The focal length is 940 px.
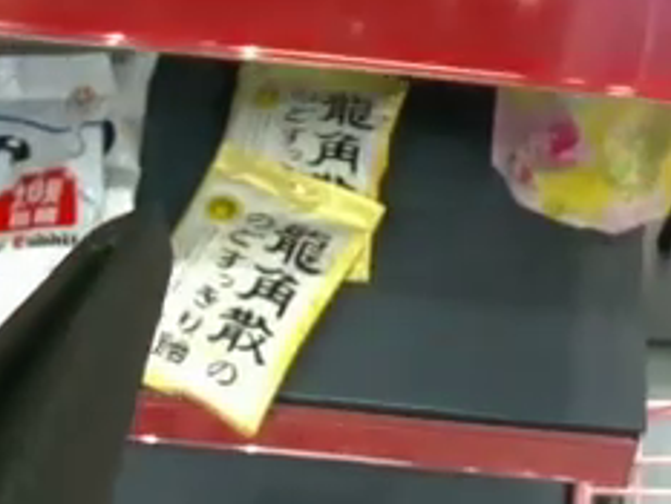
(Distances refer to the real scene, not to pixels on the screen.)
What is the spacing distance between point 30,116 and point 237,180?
0.153 m

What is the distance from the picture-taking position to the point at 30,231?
0.684 m

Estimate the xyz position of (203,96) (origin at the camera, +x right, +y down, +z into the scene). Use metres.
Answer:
(-0.103, -0.123, 0.778)

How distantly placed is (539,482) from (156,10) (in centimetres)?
81.2

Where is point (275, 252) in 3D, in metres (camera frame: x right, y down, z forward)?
(-0.041, 0.001, 0.678)

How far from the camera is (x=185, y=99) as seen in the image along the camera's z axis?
2.551 feet

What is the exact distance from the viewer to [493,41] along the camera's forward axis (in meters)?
0.287

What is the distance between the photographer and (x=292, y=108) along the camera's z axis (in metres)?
0.746

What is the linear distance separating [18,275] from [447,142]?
325 mm

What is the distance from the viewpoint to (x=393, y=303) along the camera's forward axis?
67.8cm

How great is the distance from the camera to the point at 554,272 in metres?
0.682

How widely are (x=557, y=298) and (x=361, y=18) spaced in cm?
42.4

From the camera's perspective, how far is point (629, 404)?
2.063 feet

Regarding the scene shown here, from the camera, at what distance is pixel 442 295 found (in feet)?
2.228

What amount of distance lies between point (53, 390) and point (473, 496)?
0.947 meters

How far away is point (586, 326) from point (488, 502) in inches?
15.29

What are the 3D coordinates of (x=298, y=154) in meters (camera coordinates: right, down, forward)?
(-0.027, -0.073, 0.723)

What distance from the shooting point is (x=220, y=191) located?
0.709 m
